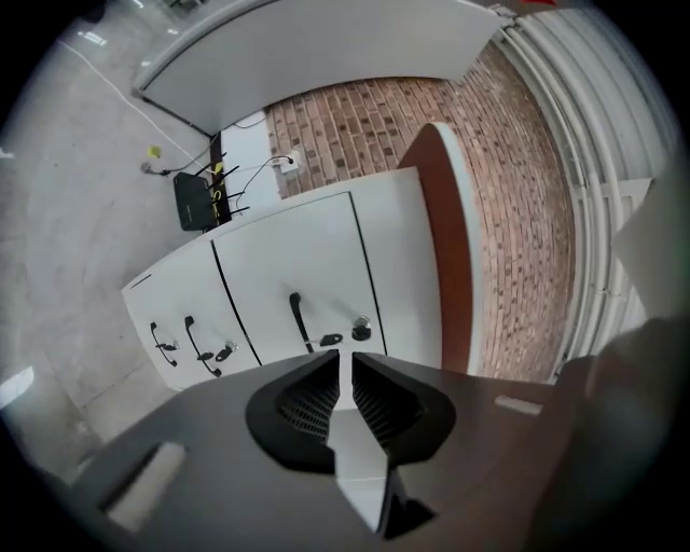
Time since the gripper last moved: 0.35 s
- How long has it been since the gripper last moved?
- It has been 0.35 s since the gripper last moved.
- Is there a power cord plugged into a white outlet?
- Yes, there is.
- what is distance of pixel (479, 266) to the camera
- About 0.112 m
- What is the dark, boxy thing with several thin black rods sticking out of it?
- It looks like a wireless router with antennas.
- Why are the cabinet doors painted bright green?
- The cabinet doors aren't green; they are white or light grey.
